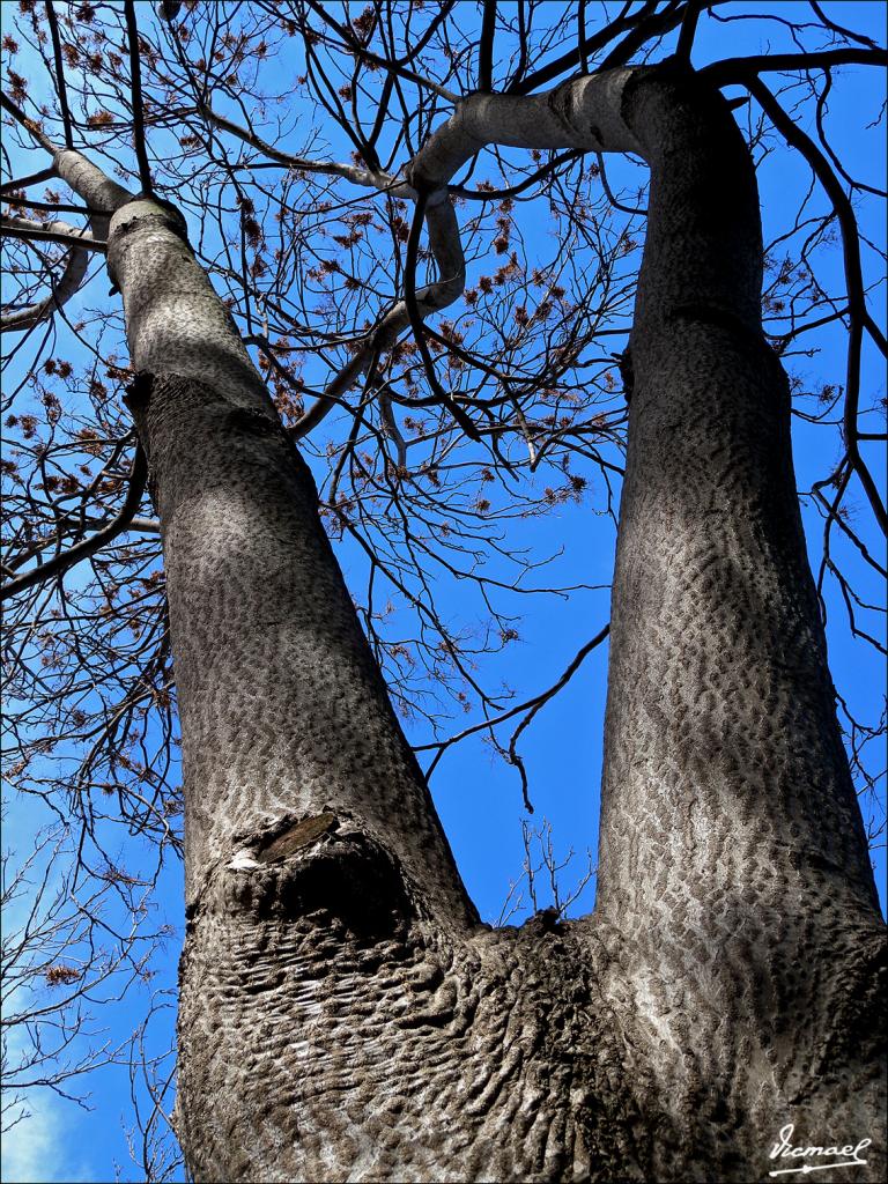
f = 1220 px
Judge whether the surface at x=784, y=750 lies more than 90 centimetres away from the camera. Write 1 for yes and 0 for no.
1
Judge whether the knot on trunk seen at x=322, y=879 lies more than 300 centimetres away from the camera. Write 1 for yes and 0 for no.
0
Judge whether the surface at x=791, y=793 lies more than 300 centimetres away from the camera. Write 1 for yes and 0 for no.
0
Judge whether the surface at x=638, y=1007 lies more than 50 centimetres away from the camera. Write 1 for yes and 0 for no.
1
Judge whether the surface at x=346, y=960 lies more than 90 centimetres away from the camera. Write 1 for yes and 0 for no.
1
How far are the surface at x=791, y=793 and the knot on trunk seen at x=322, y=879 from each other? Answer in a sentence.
The surface at x=791, y=793 and the knot on trunk seen at x=322, y=879 sit about 52.4 centimetres from each other.
